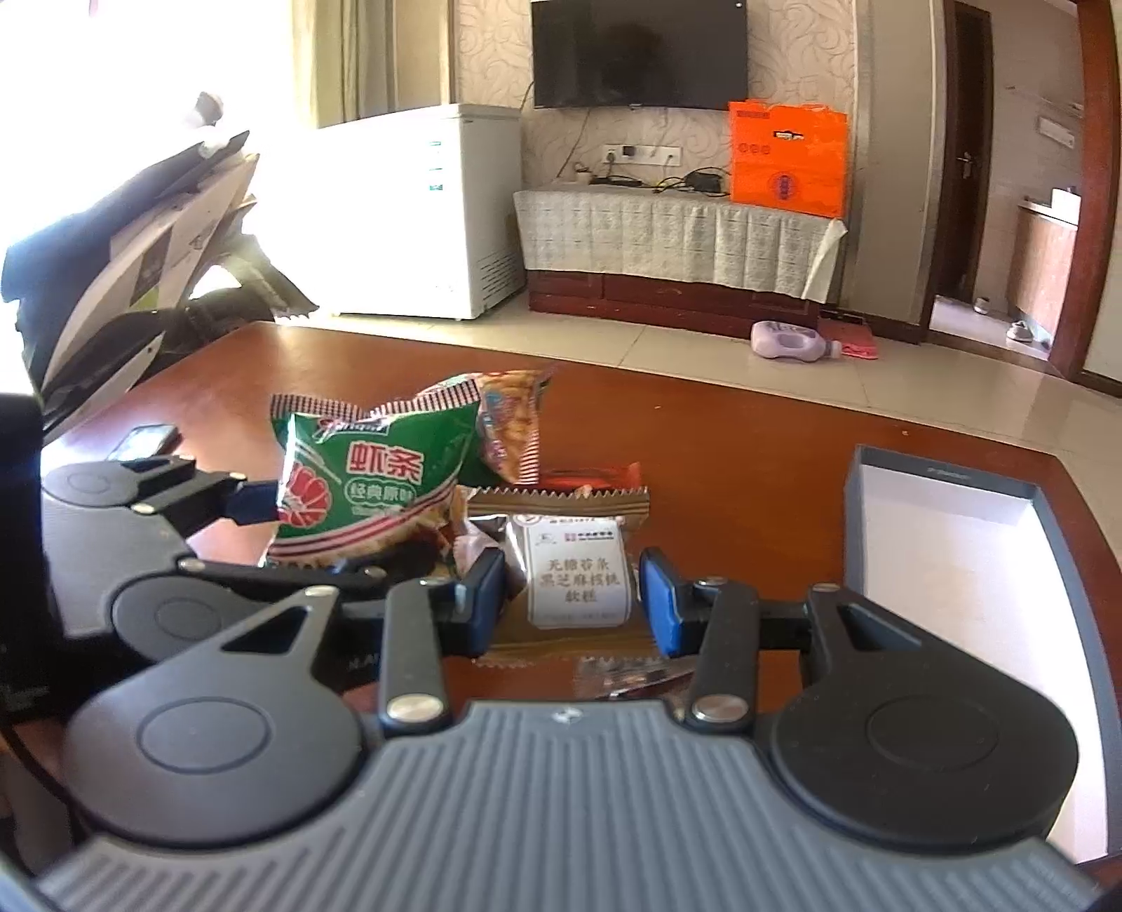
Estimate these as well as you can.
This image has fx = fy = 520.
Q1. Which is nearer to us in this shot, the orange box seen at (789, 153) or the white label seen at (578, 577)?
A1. the white label

